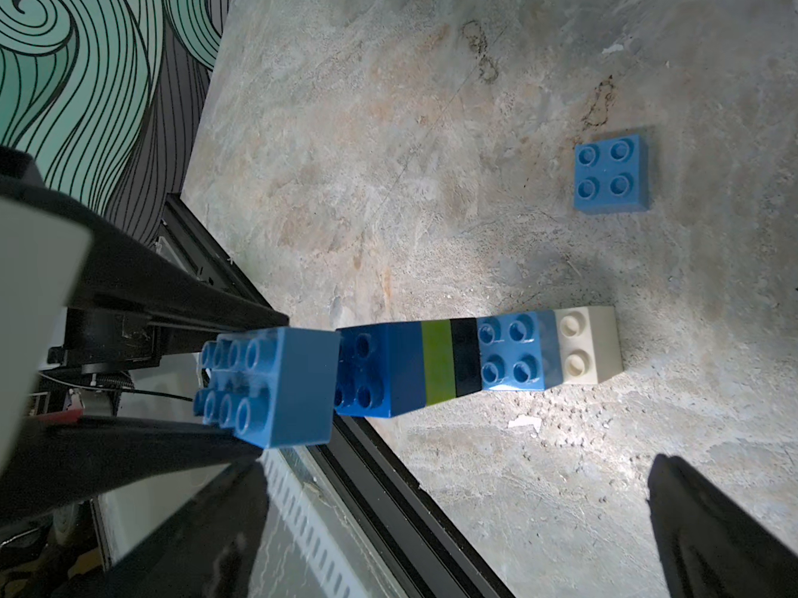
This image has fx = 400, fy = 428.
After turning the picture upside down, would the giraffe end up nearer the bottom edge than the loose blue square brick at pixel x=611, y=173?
no
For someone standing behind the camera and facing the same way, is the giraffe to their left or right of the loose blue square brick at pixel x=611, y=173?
left
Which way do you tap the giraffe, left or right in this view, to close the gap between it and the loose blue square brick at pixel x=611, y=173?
right
